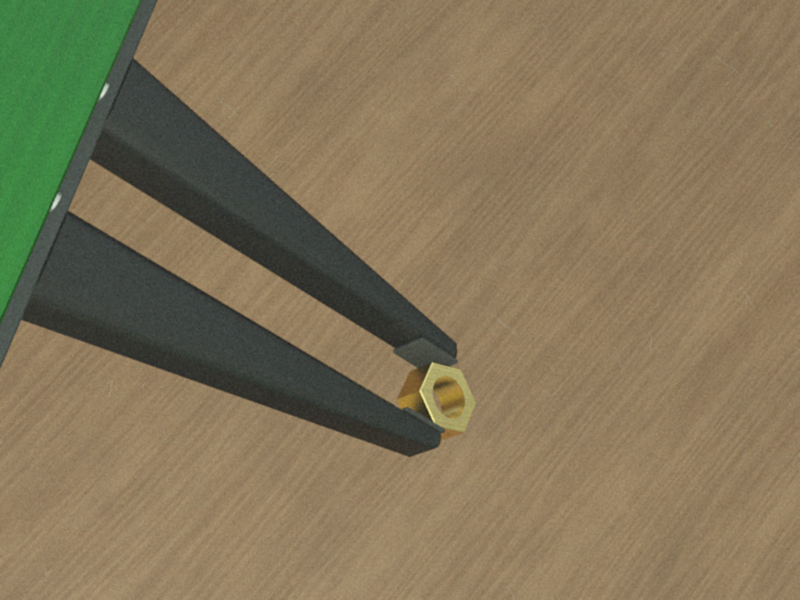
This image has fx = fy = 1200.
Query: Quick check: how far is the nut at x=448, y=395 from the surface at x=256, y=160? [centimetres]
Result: That's roughly 24.8 cm.
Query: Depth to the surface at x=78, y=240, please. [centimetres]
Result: 27.6 cm.
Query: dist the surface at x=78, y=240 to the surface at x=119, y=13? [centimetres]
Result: Looks like 5.9 cm.
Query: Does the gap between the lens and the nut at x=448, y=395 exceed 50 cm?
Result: no
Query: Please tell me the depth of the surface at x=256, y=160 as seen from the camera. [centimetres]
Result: Somewhere near 56.9 cm.
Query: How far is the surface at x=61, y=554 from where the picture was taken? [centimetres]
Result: The surface at x=61, y=554 sits about 51.3 cm away.
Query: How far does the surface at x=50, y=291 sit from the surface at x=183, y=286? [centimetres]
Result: roughly 3.5 cm
